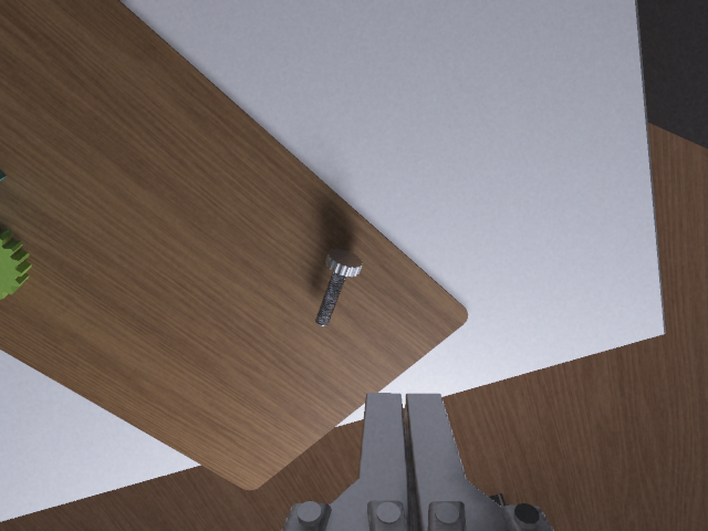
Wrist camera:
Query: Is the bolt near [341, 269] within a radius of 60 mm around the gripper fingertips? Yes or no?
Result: no
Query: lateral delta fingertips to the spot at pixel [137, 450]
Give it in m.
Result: Best guess: 0.161 m to the left.
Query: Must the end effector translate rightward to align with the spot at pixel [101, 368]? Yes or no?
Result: no
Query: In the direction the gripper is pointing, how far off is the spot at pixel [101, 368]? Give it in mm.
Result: It's 147 mm.
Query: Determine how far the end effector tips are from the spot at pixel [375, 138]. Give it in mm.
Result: 157 mm in a straight line.
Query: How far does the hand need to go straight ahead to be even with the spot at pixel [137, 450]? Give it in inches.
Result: It's 6.0 in.
